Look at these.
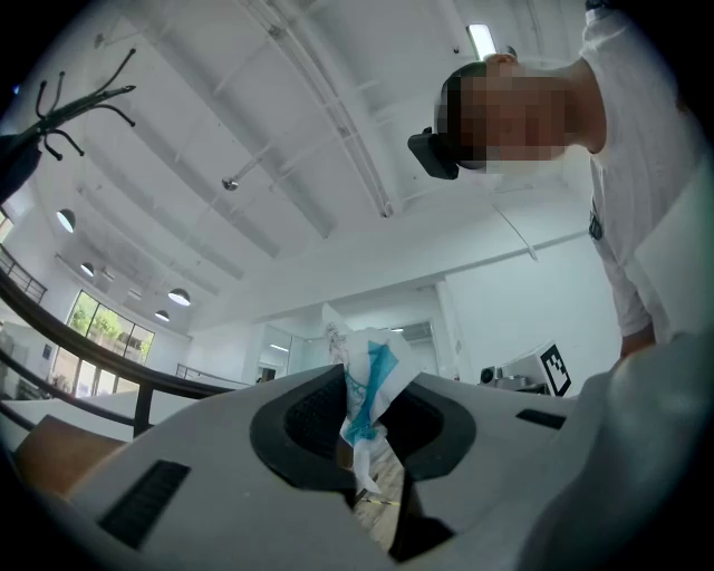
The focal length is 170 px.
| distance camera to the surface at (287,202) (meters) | 2.76 |
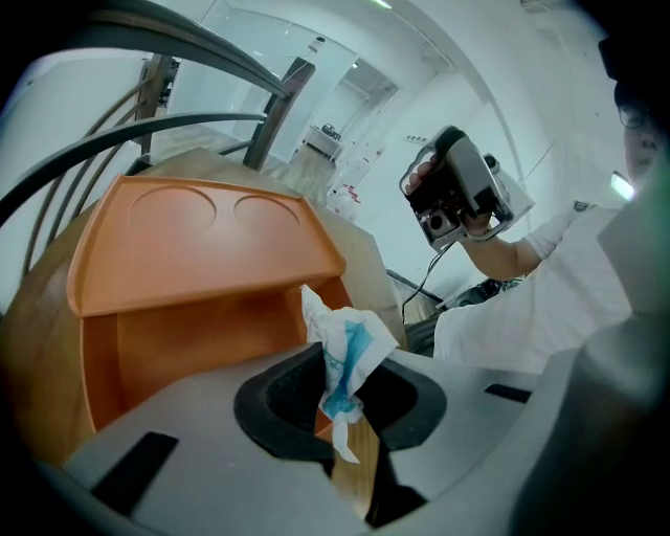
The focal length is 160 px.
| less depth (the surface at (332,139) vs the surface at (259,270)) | surface at (259,270) |
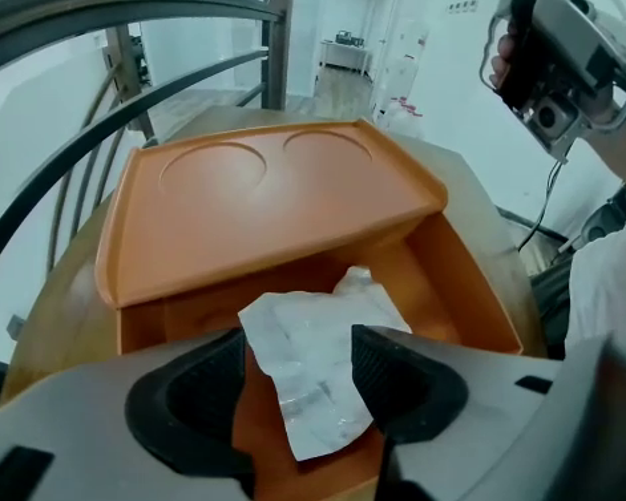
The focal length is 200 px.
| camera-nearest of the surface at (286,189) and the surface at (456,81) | surface at (286,189) |
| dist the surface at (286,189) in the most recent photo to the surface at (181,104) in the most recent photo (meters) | 3.80 |
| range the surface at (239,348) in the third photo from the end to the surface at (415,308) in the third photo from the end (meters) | 4.31 |
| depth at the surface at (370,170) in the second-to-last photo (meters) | 2.36 |
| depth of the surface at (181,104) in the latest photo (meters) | 2.35 |
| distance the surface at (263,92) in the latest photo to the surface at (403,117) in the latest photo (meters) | 1.25 |
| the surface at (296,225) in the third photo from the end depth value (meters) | 3.37 |
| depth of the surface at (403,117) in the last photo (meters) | 1.48 |
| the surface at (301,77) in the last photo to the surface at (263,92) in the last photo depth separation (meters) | 1.63 |
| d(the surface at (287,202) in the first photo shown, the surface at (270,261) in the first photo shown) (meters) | 1.87 |
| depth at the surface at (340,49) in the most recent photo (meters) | 3.98 |
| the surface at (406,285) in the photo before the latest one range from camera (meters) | 2.29 |
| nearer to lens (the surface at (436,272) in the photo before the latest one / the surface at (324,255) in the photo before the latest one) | surface at (324,255) in the photo before the latest one |
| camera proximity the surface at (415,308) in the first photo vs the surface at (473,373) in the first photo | surface at (473,373) in the first photo |
